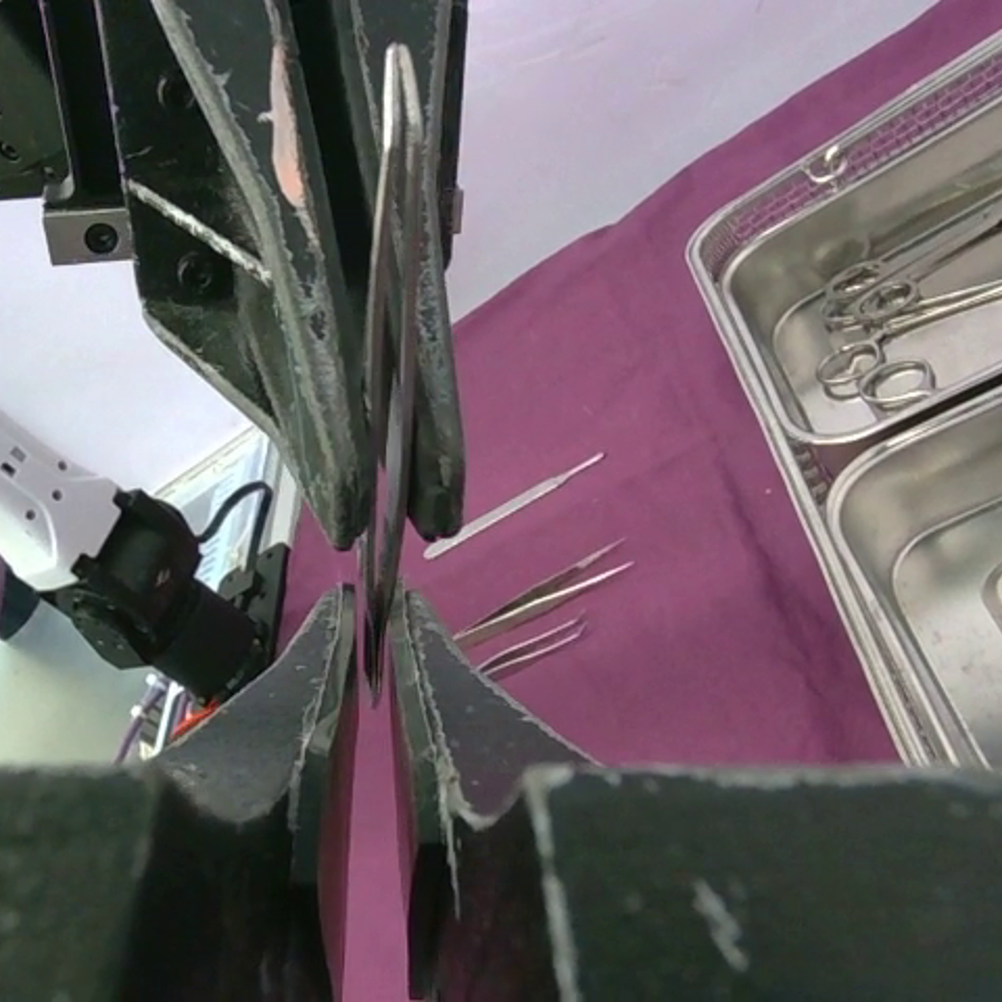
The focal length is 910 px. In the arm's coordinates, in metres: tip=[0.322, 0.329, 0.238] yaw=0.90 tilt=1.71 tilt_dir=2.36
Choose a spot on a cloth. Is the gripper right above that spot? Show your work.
Cloth: pixel (708, 677)
Where the gripper would land: below the picture
Error right in the picture ~ -0.004 m
Error up in the picture ~ 0.130 m
Picture right, in the arm's axes = (cos(yaw), sin(yaw)) = (cos(0.90), sin(0.90)) = (0.622, 0.783)
Picture up, in the arm's axes = (-sin(yaw), cos(yaw)) = (-0.783, 0.622)
Move = error right * picture right + error up * picture up = -0.004 * (0.622, 0.783) + 0.130 * (-0.783, 0.622) = (-0.104, 0.078) m
Goal = tip + move = (0.322, 0.329) + (-0.104, 0.078) = (0.218, 0.407) m
Length of the move = sqrt((-0.104)**2 + 0.078**2) = 0.130 m
Lined up (within 0.02 m)? 0.130 >= 0.02, so no
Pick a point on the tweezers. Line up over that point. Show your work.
Tweezers: pixel (560, 585)
Where the gripper would land: below the picture
Error right in the picture ~ -0.060 m
Error up in the picture ~ 0.218 m
Picture right, in the arm's axes = (cos(yaw), sin(yaw)) = (cos(0.90), sin(0.90)) = (0.622, 0.783)
Picture up, in the arm's axes = (-sin(yaw), cos(yaw)) = (-0.783, 0.622)
Move = error right * picture right + error up * picture up = -0.060 * (0.622, 0.783) + 0.218 * (-0.783, 0.622) = (-0.208, 0.089) m
Goal = tip + move = (0.322, 0.329) + (-0.208, 0.089) = (0.114, 0.418) m
Length of the move = sqrt((-0.208)**2 + 0.089**2) = 0.226 m
Lined up before the move (within 0.02 m)? 0.226 >= 0.02, so no
